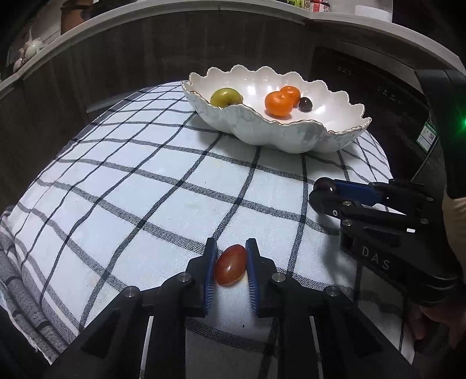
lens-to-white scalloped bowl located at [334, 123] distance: 24.6 cm
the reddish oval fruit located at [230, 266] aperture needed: 1.9 cm
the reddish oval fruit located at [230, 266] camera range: 10.6 cm
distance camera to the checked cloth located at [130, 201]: 15.2 cm
